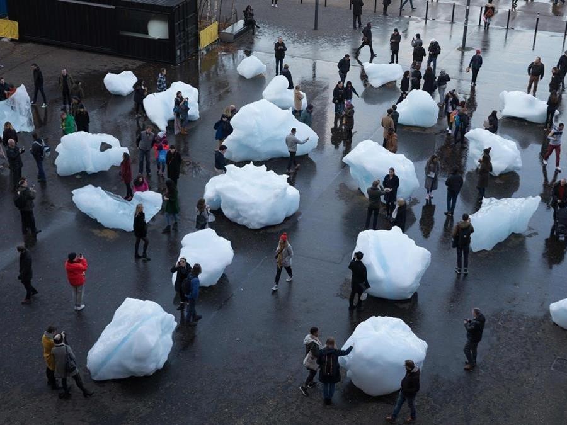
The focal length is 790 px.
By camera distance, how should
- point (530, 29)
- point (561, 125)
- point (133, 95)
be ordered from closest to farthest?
point (561, 125) → point (133, 95) → point (530, 29)

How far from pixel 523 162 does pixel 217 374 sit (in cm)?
1237

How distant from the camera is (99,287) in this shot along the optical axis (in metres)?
15.9

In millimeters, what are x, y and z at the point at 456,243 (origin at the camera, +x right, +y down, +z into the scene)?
(3577, 652, 16221)

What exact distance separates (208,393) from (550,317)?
6.86 metres

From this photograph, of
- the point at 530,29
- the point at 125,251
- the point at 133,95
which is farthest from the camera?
the point at 530,29

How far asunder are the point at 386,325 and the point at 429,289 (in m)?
2.90

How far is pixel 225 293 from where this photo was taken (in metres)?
15.9

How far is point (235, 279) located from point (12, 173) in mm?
7050

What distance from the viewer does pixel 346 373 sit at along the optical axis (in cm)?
1353

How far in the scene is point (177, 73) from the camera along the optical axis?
29089 millimetres

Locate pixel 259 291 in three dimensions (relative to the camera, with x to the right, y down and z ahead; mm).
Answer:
(-477, 1593, 15933)

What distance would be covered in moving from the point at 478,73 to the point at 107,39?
14269 mm

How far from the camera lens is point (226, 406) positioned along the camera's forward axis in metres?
12.9

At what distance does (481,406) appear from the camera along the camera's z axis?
12952mm

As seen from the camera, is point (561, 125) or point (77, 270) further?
point (561, 125)

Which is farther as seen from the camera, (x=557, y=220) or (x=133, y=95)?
(x=133, y=95)

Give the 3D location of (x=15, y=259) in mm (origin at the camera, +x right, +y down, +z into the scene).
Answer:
(-5709, 1007, 16869)

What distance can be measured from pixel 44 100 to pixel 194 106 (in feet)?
16.3

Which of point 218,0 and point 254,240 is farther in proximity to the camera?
point 218,0

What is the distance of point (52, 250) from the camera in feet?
56.4

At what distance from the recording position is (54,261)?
1679cm

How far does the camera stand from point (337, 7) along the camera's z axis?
37.9 m
